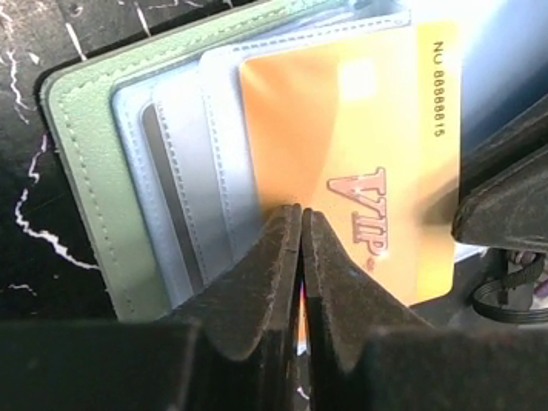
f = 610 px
Which one is farther, camera-wise: the point at (473, 50) or the point at (96, 260)?
Answer:
point at (473, 50)
I need to know: is the point at (288, 133) nearer the camera than the point at (86, 65) is? (Y/N)
Answer:
N
Camera distance of the holder near (80, 153) in metres?
Answer:
0.118
the depth at the point at (499, 174) in metres?
Answer:
0.152
Which of the two, the point at (325, 42) or the point at (494, 251), is further from the camera?
Answer:
point at (494, 251)
